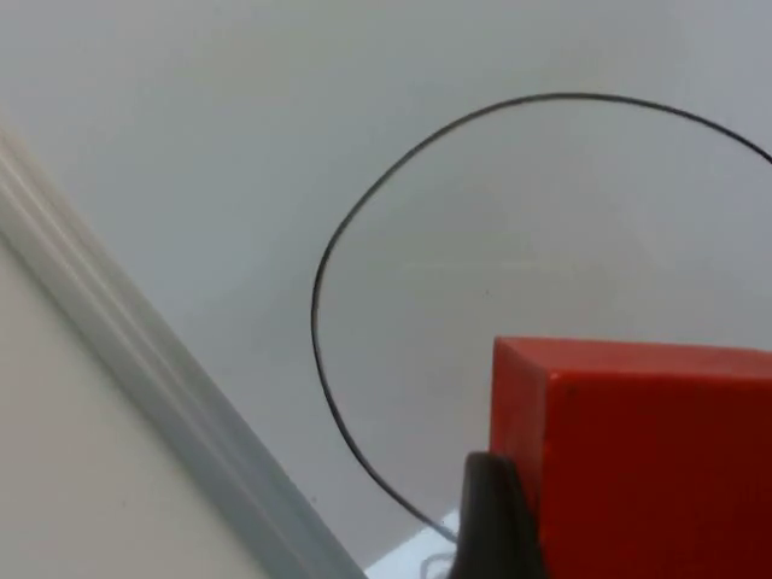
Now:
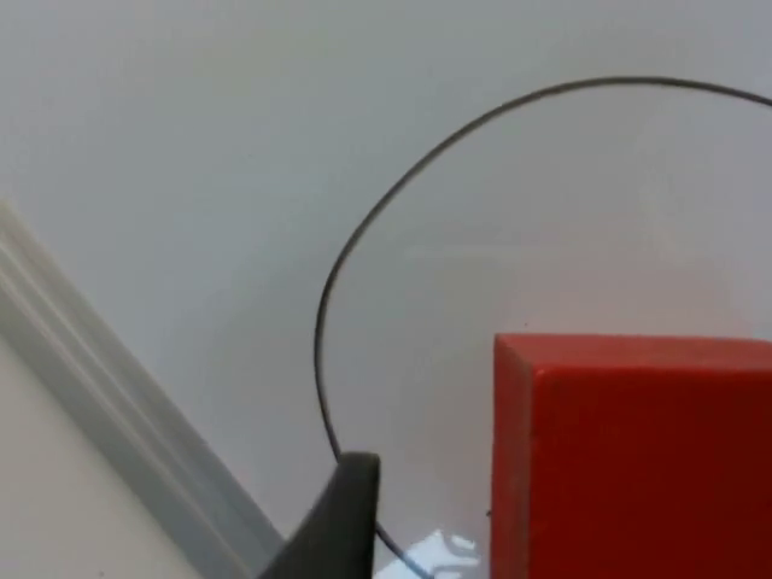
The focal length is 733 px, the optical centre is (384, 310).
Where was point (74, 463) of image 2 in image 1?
[108, 405]
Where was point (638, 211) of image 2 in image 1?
[580, 199]
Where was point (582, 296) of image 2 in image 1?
[533, 268]
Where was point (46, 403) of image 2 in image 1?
[86, 354]
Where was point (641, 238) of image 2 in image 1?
[582, 220]
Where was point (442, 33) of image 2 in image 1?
[420, 50]
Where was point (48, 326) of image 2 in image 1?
[90, 288]
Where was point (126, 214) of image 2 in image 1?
[156, 195]
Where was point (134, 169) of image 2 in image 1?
[164, 158]
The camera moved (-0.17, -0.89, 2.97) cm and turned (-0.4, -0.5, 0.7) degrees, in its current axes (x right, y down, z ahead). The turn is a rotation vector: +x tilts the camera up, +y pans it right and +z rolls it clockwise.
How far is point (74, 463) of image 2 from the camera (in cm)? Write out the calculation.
Match in image 1: (108, 405)
Lens distortion: small
Without the rotation = (108, 405) rotated by (0.4, 0.5, -0.7) degrees = (117, 403)
Shift in y = 403 − 463 = -60 px
Pixels from centre = 403 − 310 = 93 px
Depth = (focal length × move down − pixels from centre × move ahead) ÷ shift = (733 × (-0.89) − 93 × 2.97) ÷ (-60) = (-652.37 − 276.21) ÷ (-60) = -928.58 ÷ (-60) = 15.5 cm
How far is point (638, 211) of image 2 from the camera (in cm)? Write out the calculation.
Match in image 1: (580, 199)
Lens distortion: small
Without the rotation = (580, 199) rotated by (0.4, 0.5, -0.7) degrees = (586, 191)
Shift in x = 586 − 638 = -52 px
Pixels from centre = 586 − 384 = 202 px
Depth = (focal length × move right − pixels from centre × move ahead) ÷ shift = (733 × (-0.17) − 202 × 2.97) ÷ (-52) = (-124.61 − 599.94) ÷ (-52) = -724.55 ÷ (-52) = 13.9 cm
